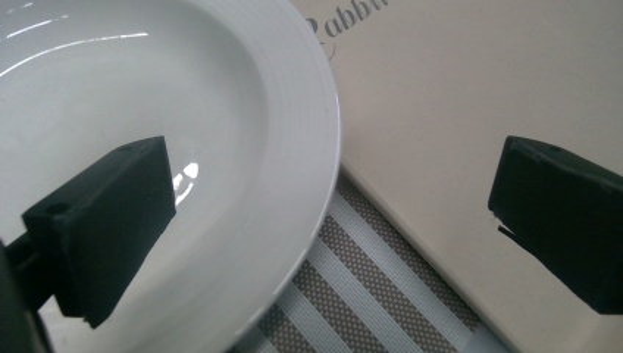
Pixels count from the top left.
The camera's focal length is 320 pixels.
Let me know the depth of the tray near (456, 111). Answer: about 0.186 m
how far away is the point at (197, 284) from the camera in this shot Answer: about 0.113 m
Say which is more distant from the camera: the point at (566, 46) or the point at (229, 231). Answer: the point at (566, 46)
